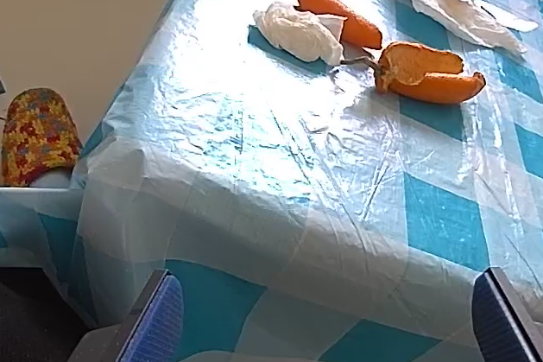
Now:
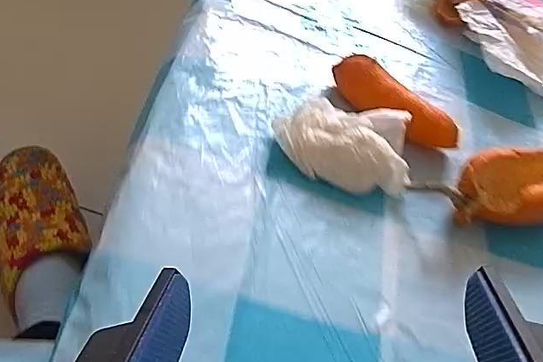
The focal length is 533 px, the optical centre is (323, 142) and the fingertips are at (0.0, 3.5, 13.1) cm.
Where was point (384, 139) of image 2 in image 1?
[327, 29]
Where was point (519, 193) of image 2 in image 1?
[423, 74]
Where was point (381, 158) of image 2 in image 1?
[324, 39]
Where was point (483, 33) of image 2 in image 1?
out of view
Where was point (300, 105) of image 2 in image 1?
[272, 4]
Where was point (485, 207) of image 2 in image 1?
[397, 80]
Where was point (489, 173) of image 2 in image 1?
[399, 54]
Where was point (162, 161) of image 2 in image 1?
[181, 24]
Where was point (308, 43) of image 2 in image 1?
out of view
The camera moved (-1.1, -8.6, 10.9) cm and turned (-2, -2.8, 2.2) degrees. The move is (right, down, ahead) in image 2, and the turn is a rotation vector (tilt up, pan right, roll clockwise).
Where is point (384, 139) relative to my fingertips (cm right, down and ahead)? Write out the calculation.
In image 1: (327, 29)
Lens distortion: small
Without the rotation = (327, 29) rotated by (2, 2.8, -2.2) degrees = (348, 9)
Parallax in y = 9 - 139 = -130 px
Pixels from centre = 9 - 142 = -133 px
Depth = (focal length * move down - pixels from centre * move ahead) / parallax = (533 * (-8.6) - (-133) * 10.9) / (-130) = (-4583.8 - (-1449.7)) / (-130) = -3134.1 / (-130) = 24.1 cm
Right of the camera = (x - centre x) * depth / focal length = (384 - 323) * 24.1 / 533 = 2.8 cm
Down from the camera = (y - centre y) * depth / focal length = (139 - 142) * 24.1 / 533 = -0.1 cm
From the fingertips = (right, down, depth) - fingertips = (2.8, -0.1, 24.1) - (0.0, 3.5, 13.1) = (2.8, -3.6, 11.0) cm
Between the fingers? no
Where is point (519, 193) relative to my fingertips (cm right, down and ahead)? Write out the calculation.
In image 1: (423, 74)
Lens distortion: small
Without the rotation = (423, 74) rotated by (2, 2.8, -2.2) degrees = (448, 50)
Parallax in y = 50 - 193 = -143 px
Pixels from centre = 50 - 142 = -92 px
Depth = (focal length * move down - pixels from centre * move ahead) / parallax = (533 * (-8.6) - (-92) * 10.9) / (-143) = (-4583.8 - (-1002.8)) / (-143) = -3581 / (-143) = 25.0 cm
Right of the camera ~ 9.6 cm
Down from the camera ~ 2.5 cm
From the fingertips = (right, down, depth) - fingertips = (9.6, 2.5, 25.0) - (0.0, 3.5, 13.1) = (9.6, -1.0, 11.9) cm
Between the fingers? no
